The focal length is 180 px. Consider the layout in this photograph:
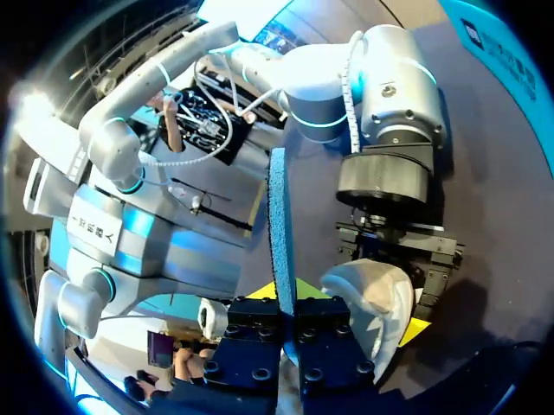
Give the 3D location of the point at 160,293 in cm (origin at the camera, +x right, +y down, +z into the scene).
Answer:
(-53.0, 33.4, 55.8)

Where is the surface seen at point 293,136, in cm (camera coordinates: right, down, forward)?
(1.1, -23.5, 52.5)

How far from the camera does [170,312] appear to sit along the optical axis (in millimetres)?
1648

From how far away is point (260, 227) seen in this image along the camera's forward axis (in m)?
0.467

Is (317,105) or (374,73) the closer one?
(374,73)

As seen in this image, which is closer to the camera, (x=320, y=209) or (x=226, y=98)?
(x=320, y=209)

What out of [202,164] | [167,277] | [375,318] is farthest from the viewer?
[202,164]

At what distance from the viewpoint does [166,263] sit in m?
0.560

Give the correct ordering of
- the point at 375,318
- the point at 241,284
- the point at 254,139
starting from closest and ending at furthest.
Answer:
1. the point at 375,318
2. the point at 241,284
3. the point at 254,139

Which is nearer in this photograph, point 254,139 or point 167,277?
point 167,277

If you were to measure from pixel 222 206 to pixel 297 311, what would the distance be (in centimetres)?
226.7

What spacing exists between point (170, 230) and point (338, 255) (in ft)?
2.136

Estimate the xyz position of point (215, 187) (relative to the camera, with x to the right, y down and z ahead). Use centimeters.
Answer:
(-91.5, -31.9, 213.5)

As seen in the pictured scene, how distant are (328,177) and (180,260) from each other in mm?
617

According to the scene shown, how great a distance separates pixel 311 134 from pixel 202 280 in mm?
689

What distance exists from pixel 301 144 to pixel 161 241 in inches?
22.26

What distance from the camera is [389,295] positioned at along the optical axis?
3.82 inches

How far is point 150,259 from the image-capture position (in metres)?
0.463

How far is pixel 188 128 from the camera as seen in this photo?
0.977m

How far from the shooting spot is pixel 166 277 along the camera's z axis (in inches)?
23.11

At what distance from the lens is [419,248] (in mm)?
118

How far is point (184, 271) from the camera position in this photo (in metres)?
0.617

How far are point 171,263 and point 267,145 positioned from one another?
1.029m
